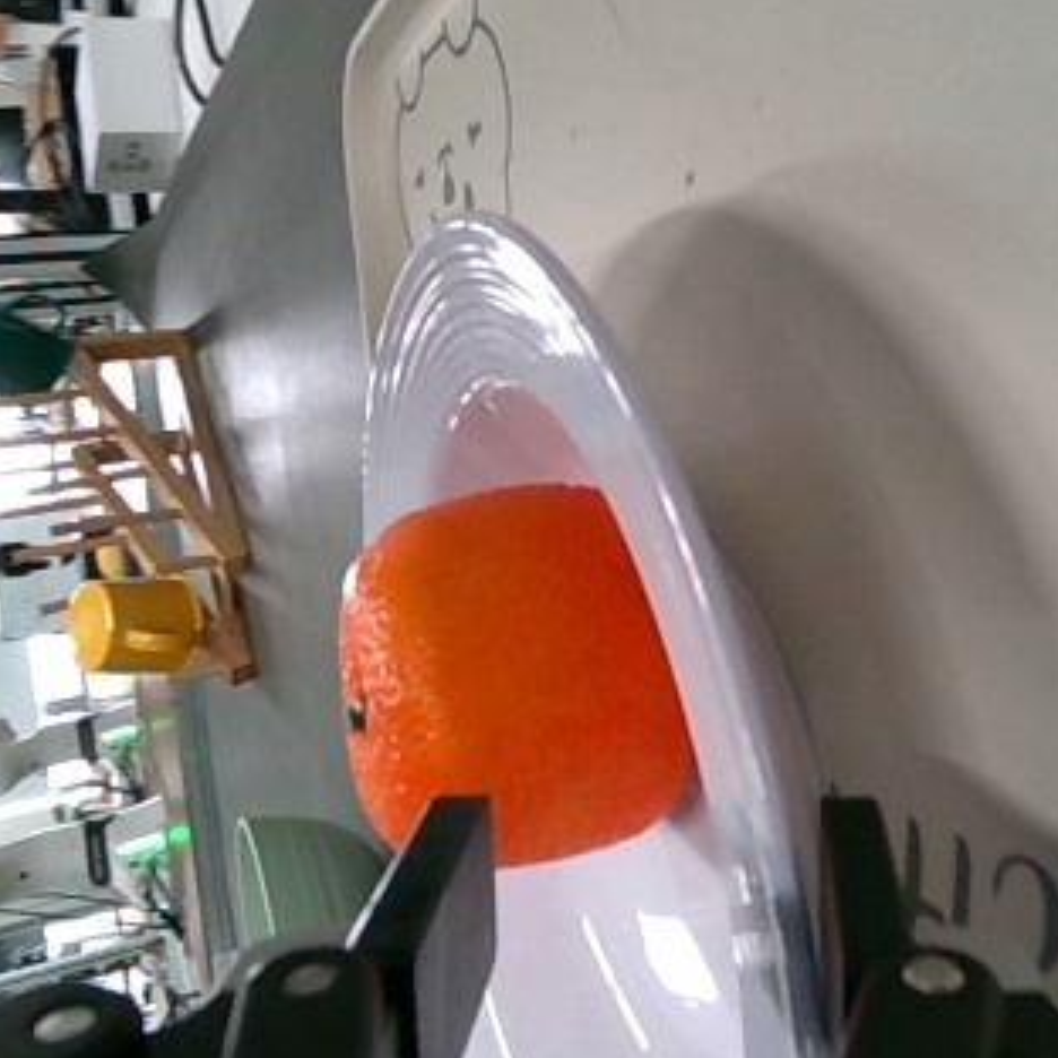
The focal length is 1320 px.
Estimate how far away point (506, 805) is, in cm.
20.9
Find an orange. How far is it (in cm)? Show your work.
Position in the image: (500, 642)
Endpoints: (457, 498), (547, 860)
Size in the image = sqrt((547 - 457)^2 + (860 - 498)^2) = 373 px
Actual size: about 6.2 cm
Depth = focal length * actual size / size in the image = 1320 * 6.2 / 373 = 21.9 cm
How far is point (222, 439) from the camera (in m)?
0.911
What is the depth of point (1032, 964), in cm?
16.4
